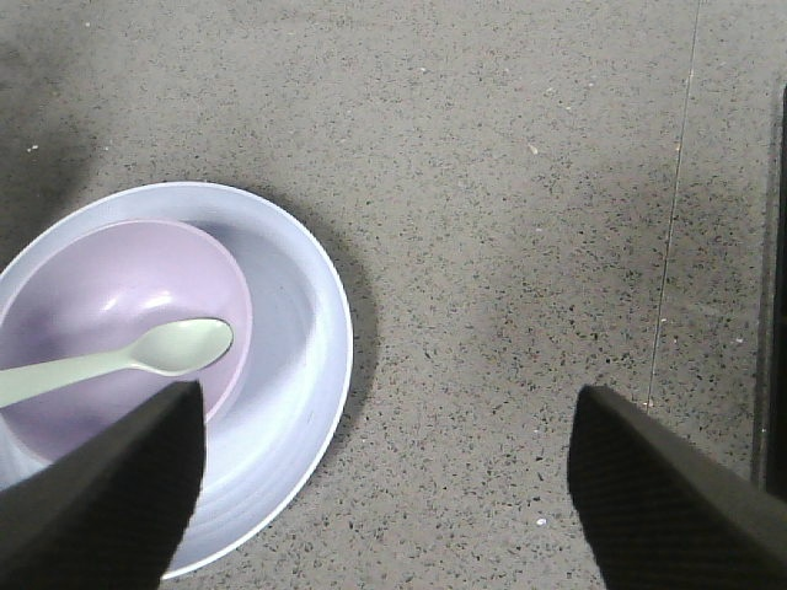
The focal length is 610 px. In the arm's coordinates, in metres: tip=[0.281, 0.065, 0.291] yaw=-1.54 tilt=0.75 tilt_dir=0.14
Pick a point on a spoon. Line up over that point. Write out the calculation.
Spoon: pixel (174, 349)
Where the gripper would land: (426, 479)
Offset right in the image ≈ -0.138 m
Offset up in the image ≈ 0.066 m
Image right, in the arm's axes = (cos(yaw), sin(yaw)) = (cos(-1.54), sin(-1.54)) = (0.031, -1.000)
Image up, in the arm's axes = (-sin(yaw), cos(yaw)) = (1.000, 0.031)
Move = offset right × image right + offset up × image up = -0.138 × (0.031, -1.000) + 0.066 × (1.000, 0.031) = (0.062, 0.140) m
Target = tip + move = (0.281, 0.065) + (0.062, 0.140) = (0.343, 0.205) m
Distance to move = √(0.062² + 0.140²) = 0.153 m
Lined up before moving (within 0.02 m)? 0.153 ≥ 0.02, so no
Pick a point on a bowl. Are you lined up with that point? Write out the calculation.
Bowl: pixel (135, 275)
Where the gripper would land: (426, 479)
Offset right in the image ≈ -0.168 m
Offset up in the image ≈ 0.111 m
Image right, in the arm's axes = (cos(yaw), sin(yaw)) = (cos(-1.54), sin(-1.54)) = (0.031, -1.000)
Image up, in the arm's axes = (-sin(yaw), cos(yaw)) = (1.000, 0.031)
Move = offset right × image right + offset up × image up = -0.168 × (0.031, -1.000) + 0.111 × (1.000, 0.031) = (0.106, 0.171) m
Target = tip + move = (0.281, 0.065) + (0.106, 0.171) = (0.387, 0.236) m
Distance to move = √(0.106² + 0.171²) = 0.201 m
Lined up (within 0.02 m)? 0.201 ≥ 0.02, so no
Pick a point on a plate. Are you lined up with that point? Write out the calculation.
Plate: pixel (268, 441)
Where the gripper would land: (426, 479)
Offset right in the image ≈ -0.084 m
Offset up in the image ≈ 0.019 m
Image right, in the arm's axes = (cos(yaw), sin(yaw)) = (cos(-1.54), sin(-1.54)) = (0.031, -1.000)
Image up, in the arm's axes = (-sin(yaw), cos(yaw)) = (1.000, 0.031)
Move = offset right × image right + offset up × image up = -0.084 × (0.031, -1.000) + 0.019 × (1.000, 0.031) = (0.016, 0.085) m
Target = tip + move = (0.281, 0.065) + (0.016, 0.085) = (0.297, 0.150) m
Distance to move = √(0.016² + 0.085²) = 0.086 m
Lined up (within 0.02 m)? 0.086 ≥ 0.02, so no
